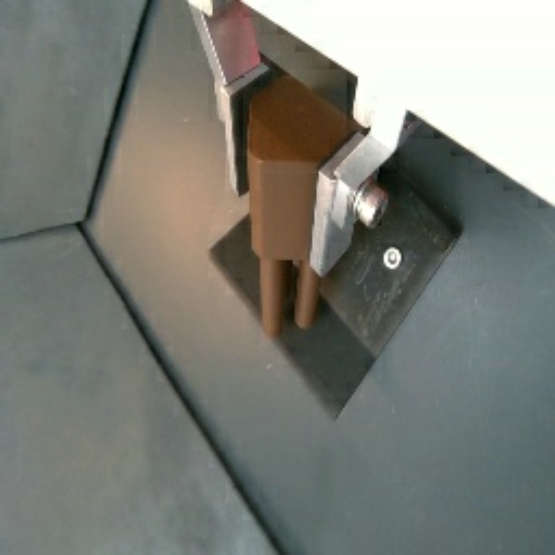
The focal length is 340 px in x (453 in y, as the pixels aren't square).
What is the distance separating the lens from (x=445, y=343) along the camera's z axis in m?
0.201

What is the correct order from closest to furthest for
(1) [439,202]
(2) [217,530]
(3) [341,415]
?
(1) [439,202], (3) [341,415], (2) [217,530]

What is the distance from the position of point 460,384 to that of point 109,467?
0.912 feet

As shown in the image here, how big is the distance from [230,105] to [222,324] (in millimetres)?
183

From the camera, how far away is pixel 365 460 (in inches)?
9.22

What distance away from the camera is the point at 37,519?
27.7 centimetres

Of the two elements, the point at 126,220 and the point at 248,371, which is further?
the point at 126,220

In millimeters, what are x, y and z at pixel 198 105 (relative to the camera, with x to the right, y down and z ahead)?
(-60, -107, 280)

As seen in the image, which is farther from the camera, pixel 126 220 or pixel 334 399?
pixel 126 220

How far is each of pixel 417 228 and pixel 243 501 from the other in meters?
0.212

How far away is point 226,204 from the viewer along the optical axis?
27.4 centimetres

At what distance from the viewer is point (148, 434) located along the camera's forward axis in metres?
0.299

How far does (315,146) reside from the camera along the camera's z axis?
0.114m

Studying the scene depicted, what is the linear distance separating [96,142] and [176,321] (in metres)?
0.158

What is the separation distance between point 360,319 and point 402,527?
110mm

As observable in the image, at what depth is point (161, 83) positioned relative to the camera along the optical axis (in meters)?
0.299

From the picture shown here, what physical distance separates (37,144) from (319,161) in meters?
0.335

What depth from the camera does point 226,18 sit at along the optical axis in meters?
0.117

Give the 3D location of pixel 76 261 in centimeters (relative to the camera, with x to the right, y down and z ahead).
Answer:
(-20.9, -1.3, 36.2)

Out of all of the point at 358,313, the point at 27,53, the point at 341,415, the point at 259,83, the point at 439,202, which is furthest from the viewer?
the point at 27,53

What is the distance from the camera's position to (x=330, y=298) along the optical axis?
0.750 ft

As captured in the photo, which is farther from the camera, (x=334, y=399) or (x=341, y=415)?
(x=341, y=415)

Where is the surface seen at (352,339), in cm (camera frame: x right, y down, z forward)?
(5.3, 3.0, 22.2)
